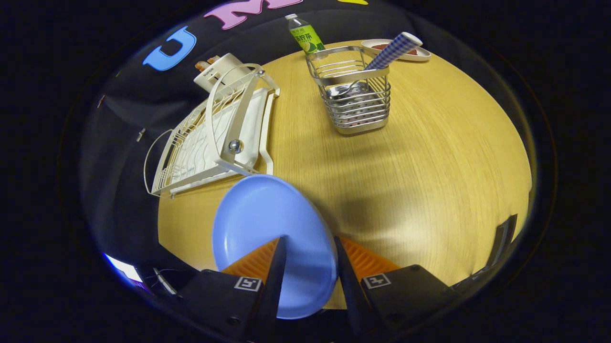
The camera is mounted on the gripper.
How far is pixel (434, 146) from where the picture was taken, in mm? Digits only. 143
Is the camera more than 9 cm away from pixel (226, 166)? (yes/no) yes
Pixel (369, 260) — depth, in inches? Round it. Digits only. 4
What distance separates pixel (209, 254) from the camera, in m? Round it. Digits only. 0.20
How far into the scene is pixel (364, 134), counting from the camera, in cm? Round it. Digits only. 18
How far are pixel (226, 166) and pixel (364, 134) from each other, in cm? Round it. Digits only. 17
